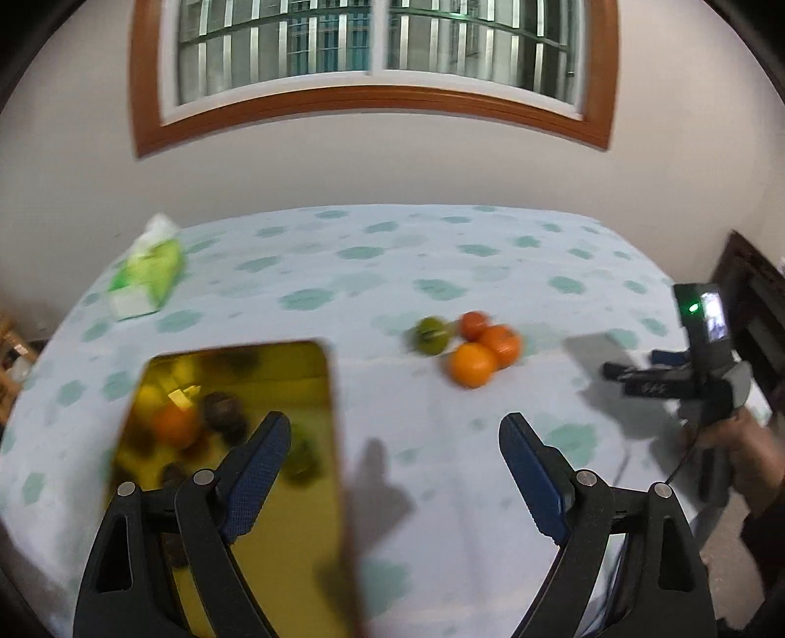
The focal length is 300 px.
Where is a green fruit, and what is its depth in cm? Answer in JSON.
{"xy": [431, 333], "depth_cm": 27.5}
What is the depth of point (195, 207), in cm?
71.5
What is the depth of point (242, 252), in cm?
45.1
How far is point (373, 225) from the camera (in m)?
0.523
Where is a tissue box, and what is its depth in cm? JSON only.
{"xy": [145, 278], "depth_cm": 31.0}
